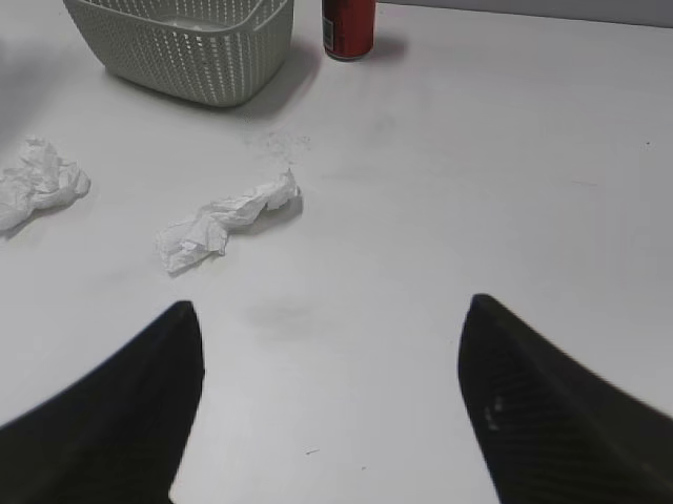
distance gripper fingertips→the basket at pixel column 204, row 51? Reply in plain English.
Answer:
Distance from the claw tips to the basket is estimated at 0.384 m.
